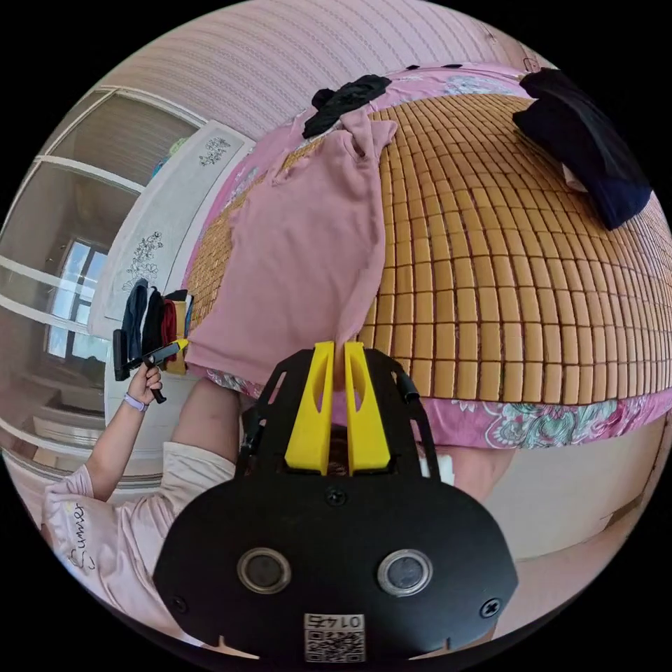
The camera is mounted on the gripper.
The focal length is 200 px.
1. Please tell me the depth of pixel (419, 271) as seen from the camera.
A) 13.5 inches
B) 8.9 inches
B) 8.9 inches
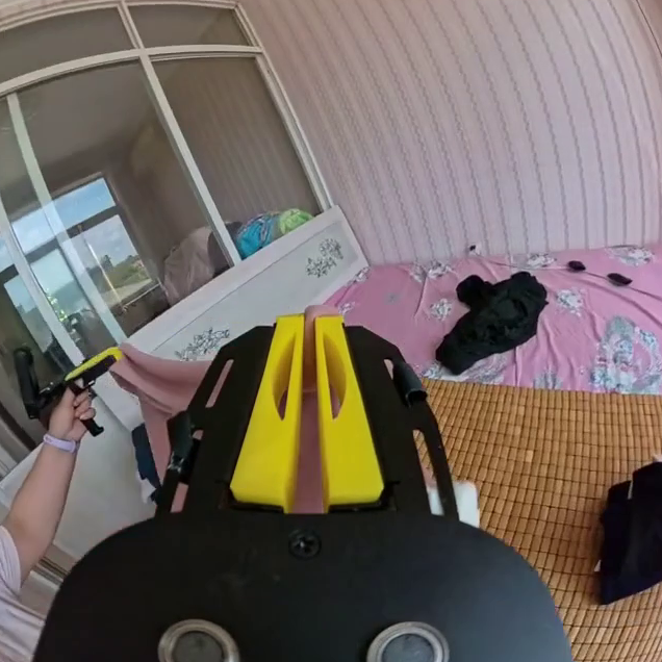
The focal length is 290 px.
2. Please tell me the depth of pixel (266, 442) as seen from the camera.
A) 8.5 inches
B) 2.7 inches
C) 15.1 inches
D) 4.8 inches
B) 2.7 inches
